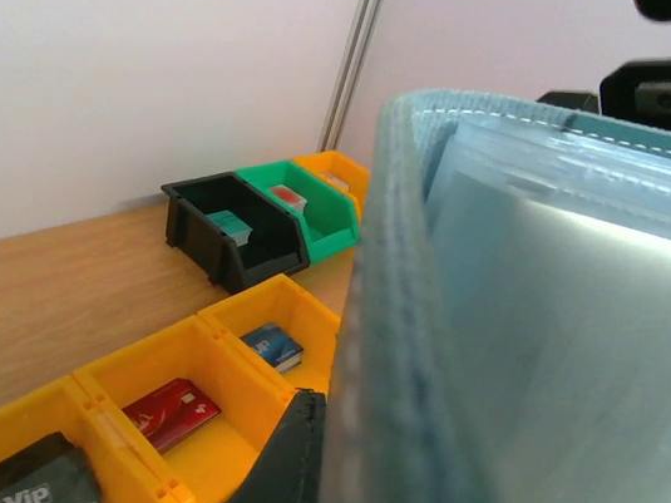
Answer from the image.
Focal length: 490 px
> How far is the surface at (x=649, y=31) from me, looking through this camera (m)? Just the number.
0.616
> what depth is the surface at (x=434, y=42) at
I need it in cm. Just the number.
78.9
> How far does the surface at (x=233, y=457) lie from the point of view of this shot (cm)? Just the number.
43.6
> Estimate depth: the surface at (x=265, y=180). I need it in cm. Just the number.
77.0
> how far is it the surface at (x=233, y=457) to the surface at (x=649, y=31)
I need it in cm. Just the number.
69.4
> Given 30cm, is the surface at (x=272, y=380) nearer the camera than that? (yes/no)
no
